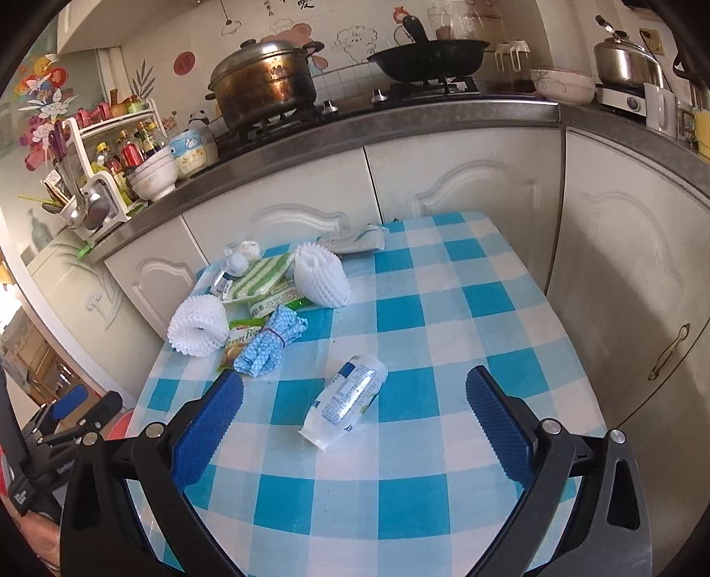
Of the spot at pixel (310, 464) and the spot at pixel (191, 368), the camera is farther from the spot at pixel (191, 368).
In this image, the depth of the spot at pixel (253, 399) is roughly 0.277 metres.
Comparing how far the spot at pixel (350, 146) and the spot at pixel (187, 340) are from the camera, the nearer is the spot at pixel (187, 340).
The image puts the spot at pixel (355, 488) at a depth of 0.186 metres.
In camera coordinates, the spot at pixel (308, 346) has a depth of 0.322 metres.
